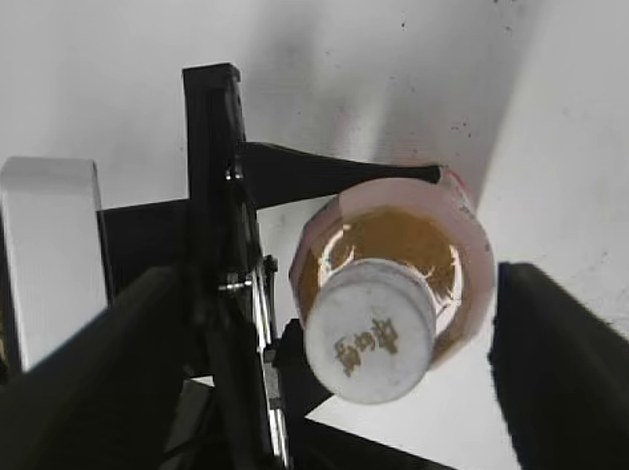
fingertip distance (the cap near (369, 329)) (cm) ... 3
